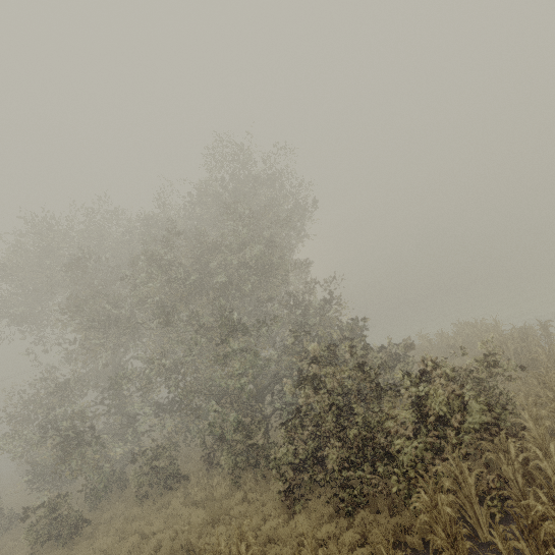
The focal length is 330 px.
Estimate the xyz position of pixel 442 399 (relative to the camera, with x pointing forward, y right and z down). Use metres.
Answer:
(7.95, 3.92, 2.92)

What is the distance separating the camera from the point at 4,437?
57.2 ft

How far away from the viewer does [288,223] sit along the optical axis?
55.1 feet

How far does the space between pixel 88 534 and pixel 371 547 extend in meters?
12.5

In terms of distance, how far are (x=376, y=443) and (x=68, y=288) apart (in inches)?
678

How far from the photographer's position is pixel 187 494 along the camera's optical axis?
14526mm

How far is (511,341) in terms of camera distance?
16.0m

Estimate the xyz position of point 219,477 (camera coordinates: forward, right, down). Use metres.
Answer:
(14.20, -2.61, 8.81)

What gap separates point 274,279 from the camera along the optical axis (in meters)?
16.1

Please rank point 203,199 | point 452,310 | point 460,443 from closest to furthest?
point 460,443 < point 203,199 < point 452,310

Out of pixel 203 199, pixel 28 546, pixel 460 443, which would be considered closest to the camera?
pixel 460 443

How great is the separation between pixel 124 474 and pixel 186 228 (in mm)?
13840

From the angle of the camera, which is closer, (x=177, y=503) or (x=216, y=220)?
(x=177, y=503)

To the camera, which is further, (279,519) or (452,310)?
(452,310)

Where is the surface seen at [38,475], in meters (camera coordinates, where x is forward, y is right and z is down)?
(18.35, -14.03, 11.54)

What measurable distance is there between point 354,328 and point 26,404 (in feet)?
68.8

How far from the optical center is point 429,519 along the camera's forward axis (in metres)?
6.69

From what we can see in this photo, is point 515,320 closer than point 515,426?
No

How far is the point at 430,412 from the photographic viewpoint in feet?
27.3

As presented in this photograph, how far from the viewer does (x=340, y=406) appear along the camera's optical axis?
362 inches

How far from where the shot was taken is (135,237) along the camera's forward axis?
2047 centimetres
